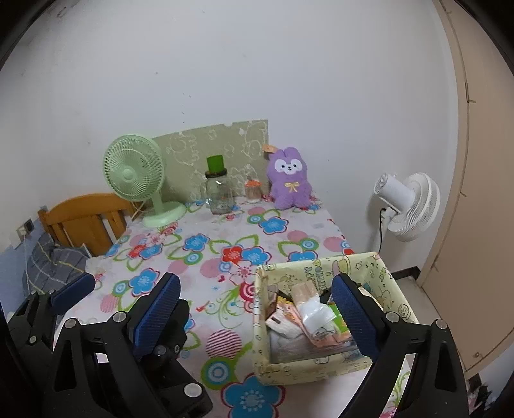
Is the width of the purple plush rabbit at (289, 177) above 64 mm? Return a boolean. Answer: true
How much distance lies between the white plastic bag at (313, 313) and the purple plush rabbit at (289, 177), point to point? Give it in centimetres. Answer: 47.1 cm
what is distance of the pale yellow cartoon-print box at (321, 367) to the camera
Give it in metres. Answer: 0.146 m
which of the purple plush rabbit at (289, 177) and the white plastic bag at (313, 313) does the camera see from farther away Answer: the purple plush rabbit
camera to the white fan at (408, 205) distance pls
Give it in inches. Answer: 22.7 in
